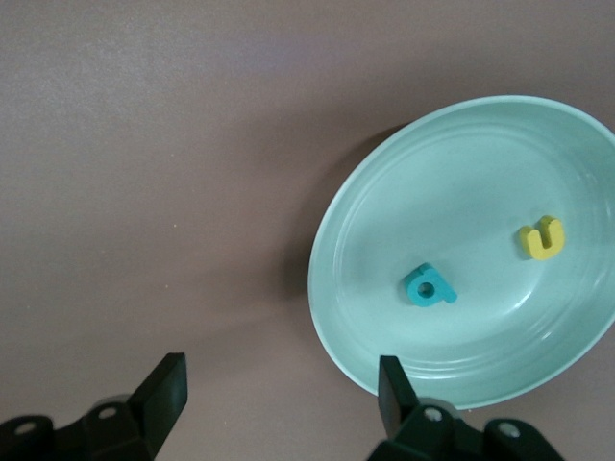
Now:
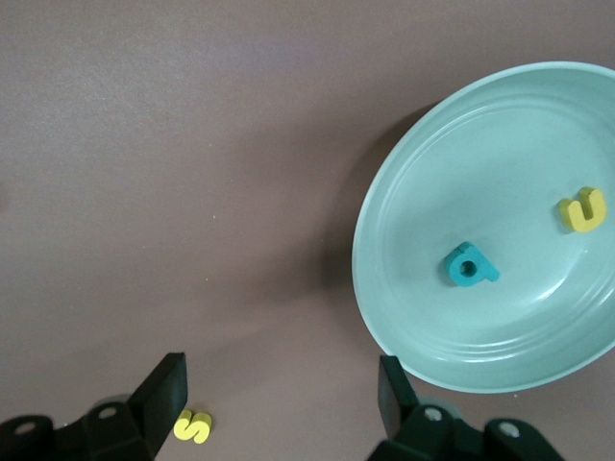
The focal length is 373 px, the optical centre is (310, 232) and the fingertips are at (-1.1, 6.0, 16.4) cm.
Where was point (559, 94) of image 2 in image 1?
[525, 125]
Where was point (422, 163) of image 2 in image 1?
[386, 184]
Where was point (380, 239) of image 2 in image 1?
[339, 255]
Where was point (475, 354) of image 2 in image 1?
[429, 371]
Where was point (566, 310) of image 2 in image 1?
[522, 333]
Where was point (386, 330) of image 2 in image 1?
[339, 343]
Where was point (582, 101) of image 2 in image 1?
[546, 133]
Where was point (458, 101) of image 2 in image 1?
[428, 124]
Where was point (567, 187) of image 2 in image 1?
[528, 215]
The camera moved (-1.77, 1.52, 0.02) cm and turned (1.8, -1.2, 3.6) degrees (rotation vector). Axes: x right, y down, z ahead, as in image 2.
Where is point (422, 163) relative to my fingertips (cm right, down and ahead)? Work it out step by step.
Same point in image 1: (386, 184)
Lens distortion: small
Corrected for the turn = (386, 184) rotated by (-1.8, 1.2, -3.6) degrees = (391, 191)
Parallax in x = 391 - 422 = -31 px
Pixels from centre = 391 - 310 = 81 px
Depth = (focal length * move right - pixels from centre * move ahead) / parallax = (373 * (-1.77) - 81 * 0.02) / (-31) = (-660.21 - 1.62) / (-31) = -661.83 / (-31) = 21.3 cm
Right of the camera = (x - centre x) * depth / focal length = (422 - 310) * 21.3 / 373 = 6.4 cm
Down from the camera = (y - centre y) * depth / focal length = (163 - 232) * 21.3 / 373 = -3.9 cm
From the fingertips = (right, down, depth) - fingertips = (6.4, -3.9, 21.3) - (-1.1, 6.0, 16.4) = (7.5, -9.9, 4.9) cm
If I closed now, would that point be between the fingertips? no
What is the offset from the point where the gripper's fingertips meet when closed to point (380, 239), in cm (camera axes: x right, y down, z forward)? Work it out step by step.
Same point in image 1: (339, 255)
Lens distortion: small
Corrected for the turn = (339, 255) rotated by (-1.8, 1.2, -3.6) degrees = (349, 265)
Parallax in x = 349 - 380 = -31 px
Pixels from centre = 349 - 310 = 39 px
Depth = (focal length * move right - pixels from centre * move ahead) / parallax = (373 * (-1.77) - 39 * 0.02) / (-31) = (-660.21 - 0.78) / (-31) = -660.99 / (-31) = 21.3 cm
Right of the camera = (x - centre x) * depth / focal length = (380 - 310) * 21.3 / 373 = 4.0 cm
Down from the camera = (y - centre y) * depth / focal length = (239 - 232) * 21.3 / 373 = 0.4 cm
From the fingertips = (right, down, depth) - fingertips = (4.0, 0.4, 21.3) - (-1.1, 6.0, 16.4) = (5.1, -5.6, 4.9) cm
If I closed now, would that point be between the fingertips? no
